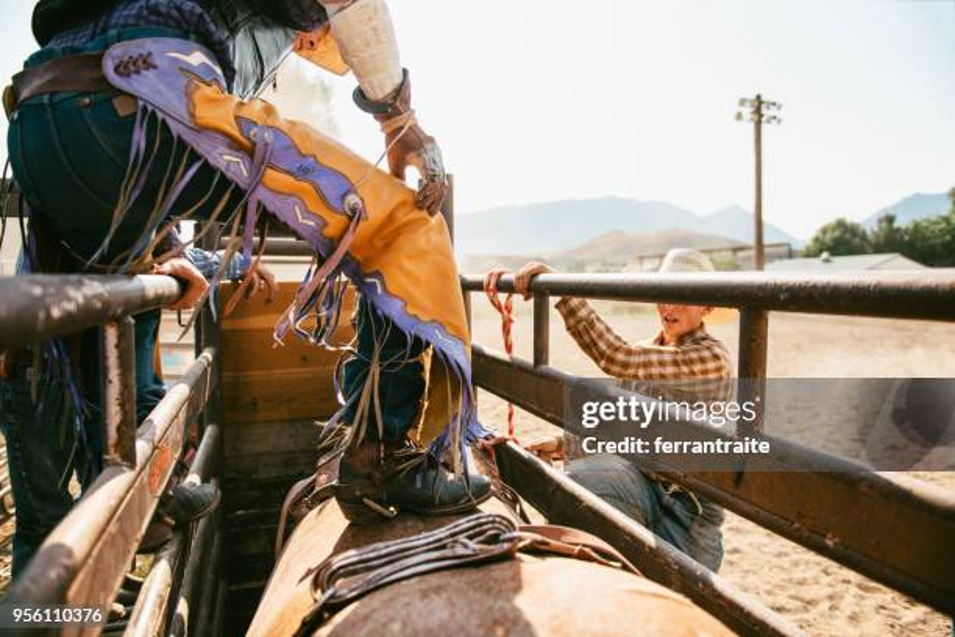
Input: What's the minimum gripper opening that fits around the bull rope at <504, 323>, in m? Tell me briefly.
Output: Around 0.03 m, I'd say.
Input: Which is closer: the leather boot at <403, 484>, the plaid shirt at <653, 356>? Tell me briefly.
Output: The leather boot, by the look of it.
Input: What's the z-distance of the bull rope at <504, 323> from the camera, in m? Answer in a sentence.
Output: I'd estimate 2.19 m.
Input: i need the depth for the blue jeans at <654, 506>
Report lengths in m. Answer in a sentence.
Output: The blue jeans at <654, 506> sit about 2.19 m away.
